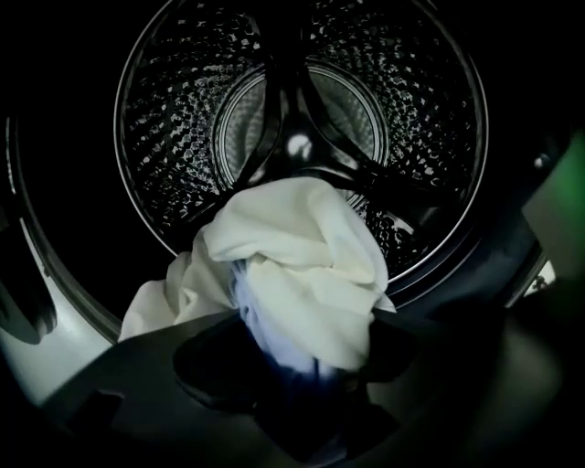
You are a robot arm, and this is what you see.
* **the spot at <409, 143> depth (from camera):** 0.271 metres
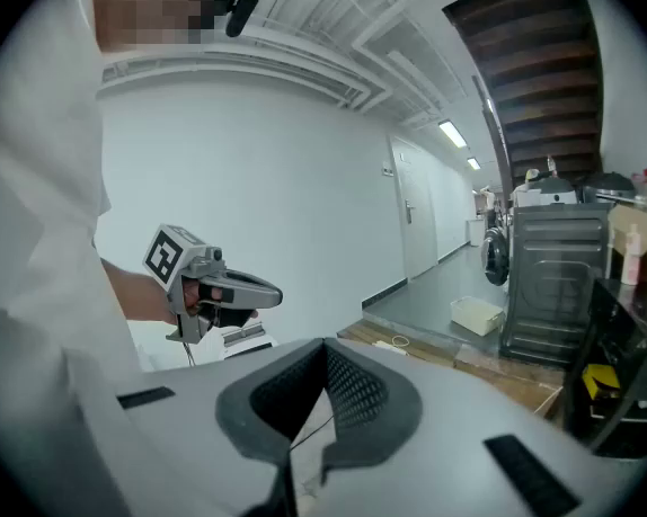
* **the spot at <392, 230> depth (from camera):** 1.989 metres
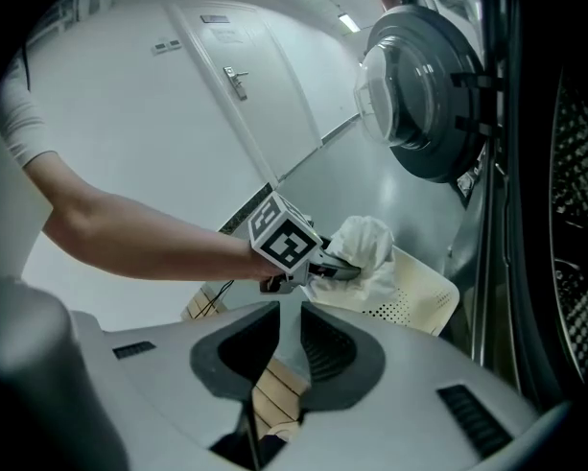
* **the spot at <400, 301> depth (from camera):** 0.351 metres
